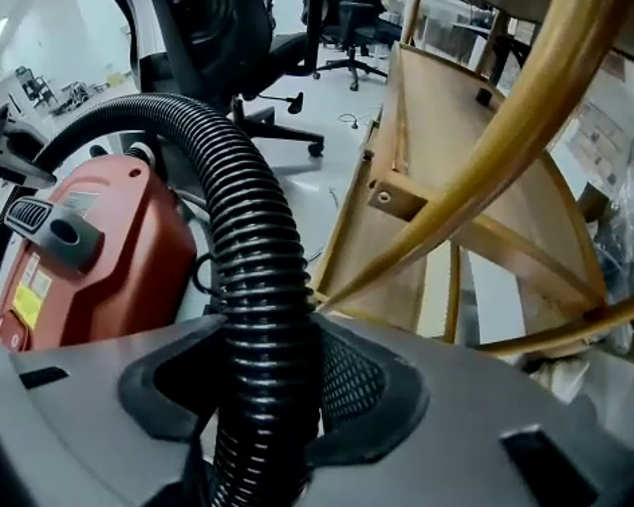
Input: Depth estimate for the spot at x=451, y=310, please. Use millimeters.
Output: 407mm.
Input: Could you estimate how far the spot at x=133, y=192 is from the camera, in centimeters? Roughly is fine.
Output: 12cm.
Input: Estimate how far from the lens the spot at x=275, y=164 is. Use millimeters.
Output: 761mm.
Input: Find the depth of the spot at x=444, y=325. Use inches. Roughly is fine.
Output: 16in.
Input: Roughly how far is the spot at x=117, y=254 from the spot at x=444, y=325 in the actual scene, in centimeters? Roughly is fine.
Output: 52cm.
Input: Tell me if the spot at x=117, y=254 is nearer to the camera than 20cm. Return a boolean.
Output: True
